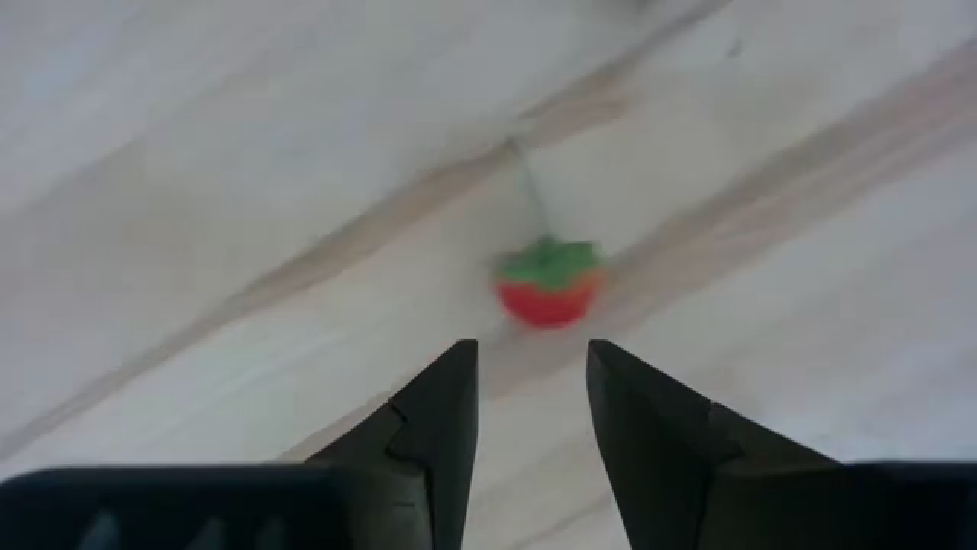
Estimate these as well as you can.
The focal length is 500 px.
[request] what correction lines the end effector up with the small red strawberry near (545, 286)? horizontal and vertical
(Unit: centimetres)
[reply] right: 0.4 centimeters; up: 0.7 centimeters
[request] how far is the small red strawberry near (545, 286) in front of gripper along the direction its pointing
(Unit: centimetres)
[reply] about 3.2 centimeters
